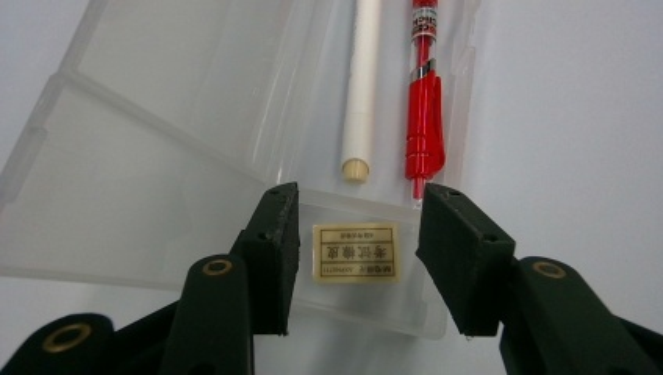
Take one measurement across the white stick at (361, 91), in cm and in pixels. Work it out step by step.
Physical span ≈ 1.2 cm
Edge pixels: (348, 90), (374, 92)
Span in the image = sqrt((374 - 348)^2 + (92 - 90)^2) = 26 px
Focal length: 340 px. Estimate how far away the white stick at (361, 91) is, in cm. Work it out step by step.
Depth = focal length * physical span / span in the image = 340 * 1.2 / 26 = 15.7 cm
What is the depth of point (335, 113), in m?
0.16
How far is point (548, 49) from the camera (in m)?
0.16
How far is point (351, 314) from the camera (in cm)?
13.6
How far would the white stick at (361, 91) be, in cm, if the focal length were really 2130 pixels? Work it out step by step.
Depth = focal length * physical span / span in the image = 2130 * 1.2 / 26 = 98.3 cm
